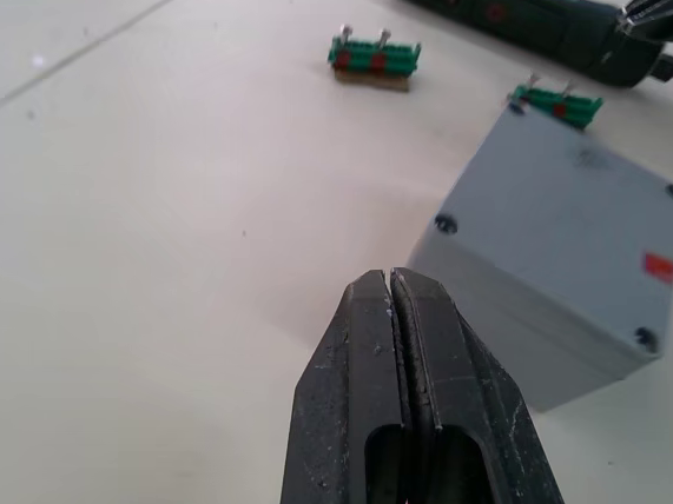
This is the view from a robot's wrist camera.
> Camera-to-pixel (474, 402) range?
6.0 centimeters
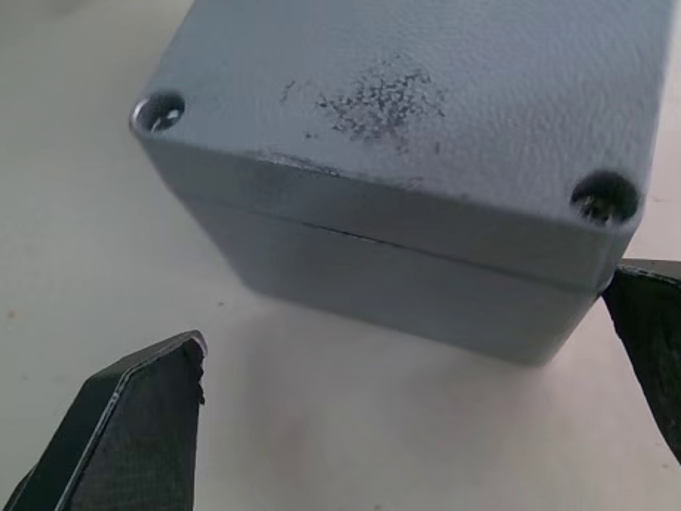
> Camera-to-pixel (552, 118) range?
7.4 centimeters
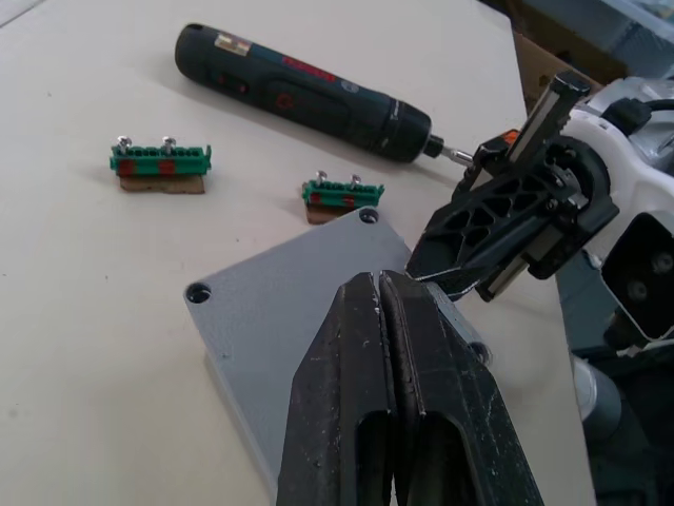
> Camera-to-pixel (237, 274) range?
14.4 centimeters
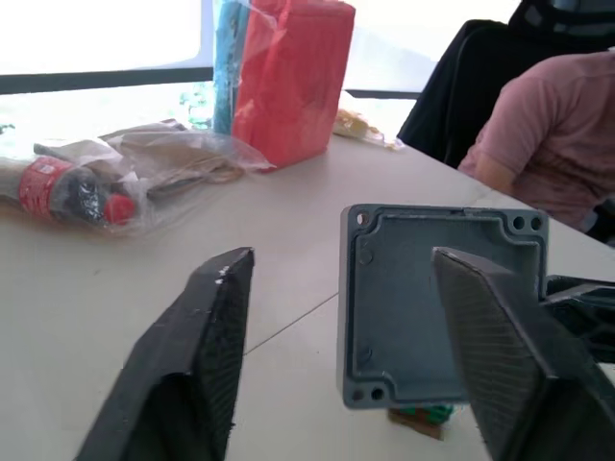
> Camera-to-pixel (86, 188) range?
36.0 centimeters
